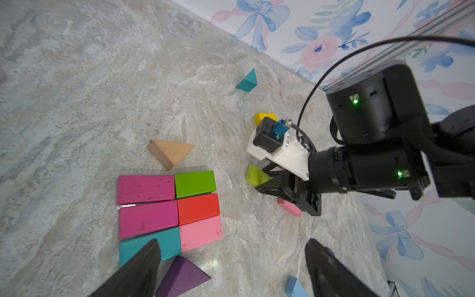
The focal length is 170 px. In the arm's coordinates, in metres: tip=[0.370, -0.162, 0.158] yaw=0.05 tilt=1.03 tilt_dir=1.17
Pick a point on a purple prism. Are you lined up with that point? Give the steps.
Purple prism: pixel (181, 277)
Going straight down, the gripper lands at: (168, 237)
Gap right in the image ≈ 0.015 m
Gap up in the image ≈ -0.036 m
Image right, in the arm's axes = (cos(yaw), sin(yaw)) = (cos(0.05), sin(0.05)) = (0.999, 0.050)
Image up, in the arm's axes = (-sin(yaw), cos(yaw)) = (-0.050, 0.999)
Move = gap right · image right + gap up · image up = 0.015 · (0.999, 0.050) + (-0.036) · (-0.050, 0.999) = (0.017, -0.035) m
Target = tip + move = (0.370, -0.162) + (0.017, -0.035) = (0.387, -0.197) m
Length of the move = √(0.017² + (-0.035)²) = 0.039 m
Lined up (within 0.02 m)? 0.039 ≥ 0.02, so no
